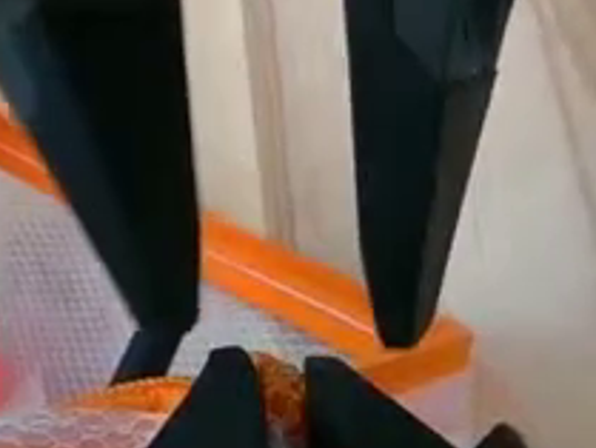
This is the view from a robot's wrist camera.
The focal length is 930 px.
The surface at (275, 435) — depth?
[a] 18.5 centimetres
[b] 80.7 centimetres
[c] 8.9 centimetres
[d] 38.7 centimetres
[c]
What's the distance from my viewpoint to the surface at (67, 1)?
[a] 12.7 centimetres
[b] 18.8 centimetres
[a]
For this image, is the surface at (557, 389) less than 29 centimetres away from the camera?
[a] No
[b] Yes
[b]
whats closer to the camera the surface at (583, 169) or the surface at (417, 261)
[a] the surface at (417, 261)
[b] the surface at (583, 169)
[a]
